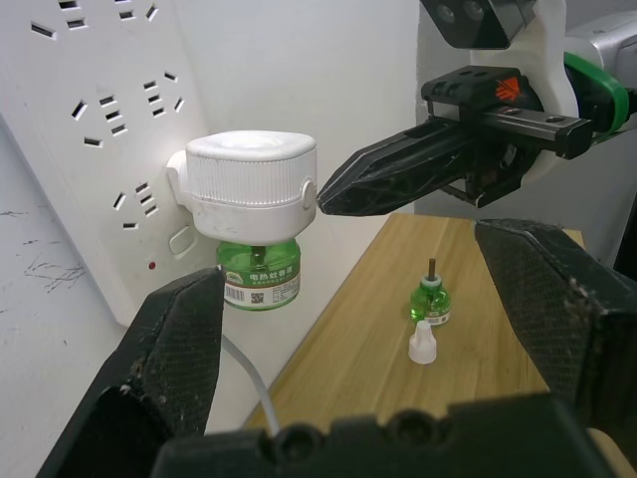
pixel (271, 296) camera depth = 0.189 meters
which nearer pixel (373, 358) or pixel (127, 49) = Pixel (127, 49)
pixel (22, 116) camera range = 0.147 meters
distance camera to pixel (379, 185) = 0.162 meters
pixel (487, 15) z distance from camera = 0.154 meters
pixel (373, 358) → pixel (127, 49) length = 0.348 meters
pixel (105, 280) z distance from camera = 0.193 meters
